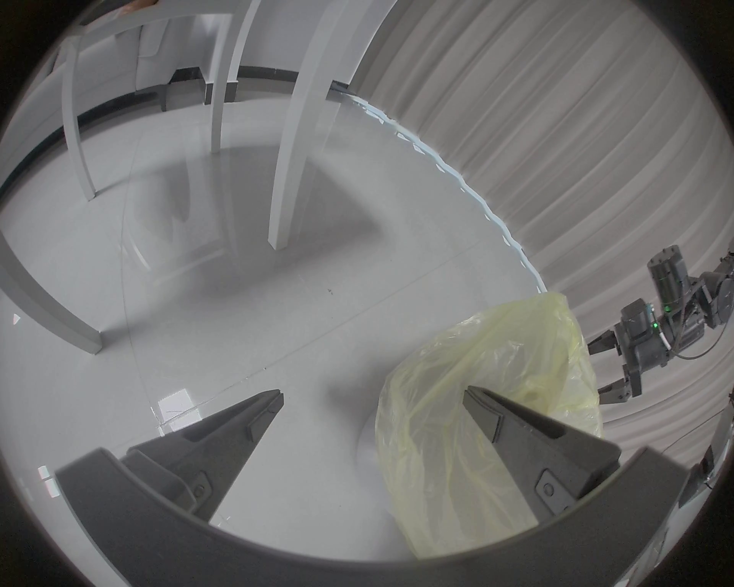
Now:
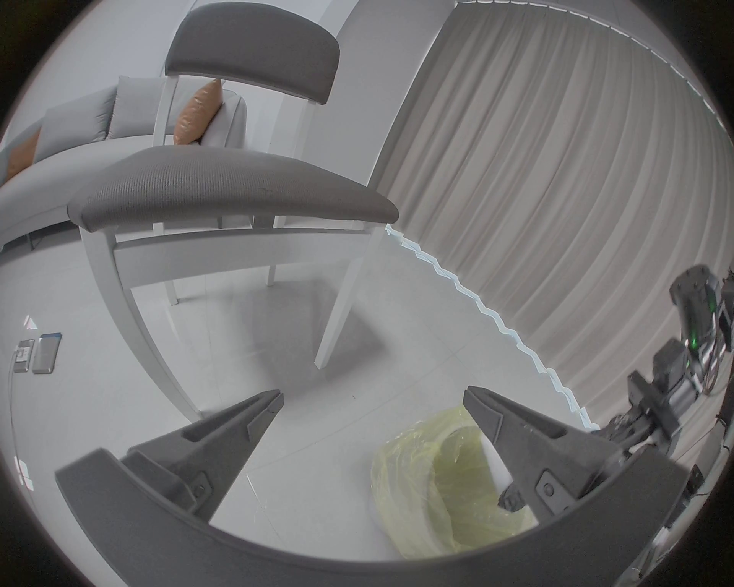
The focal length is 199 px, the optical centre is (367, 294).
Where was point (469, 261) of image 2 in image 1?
[476, 162]
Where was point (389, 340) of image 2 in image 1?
[383, 221]
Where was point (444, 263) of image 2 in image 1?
[448, 158]
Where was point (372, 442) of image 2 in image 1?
[359, 362]
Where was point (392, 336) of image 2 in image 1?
[386, 217]
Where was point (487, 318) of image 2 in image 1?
[494, 225]
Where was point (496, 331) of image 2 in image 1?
[502, 241]
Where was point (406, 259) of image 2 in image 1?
[402, 146]
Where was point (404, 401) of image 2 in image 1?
[405, 301]
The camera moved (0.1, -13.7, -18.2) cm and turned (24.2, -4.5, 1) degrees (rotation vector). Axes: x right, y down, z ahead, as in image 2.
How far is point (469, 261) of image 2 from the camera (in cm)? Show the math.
Match in image 1: (476, 162)
Lens distortion: too large to triangulate
Estimated depth ≈ 136.6 cm
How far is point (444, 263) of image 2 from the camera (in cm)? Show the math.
Match in image 1: (448, 158)
Lens distortion: too large to triangulate
Estimated depth ≈ 147.2 cm
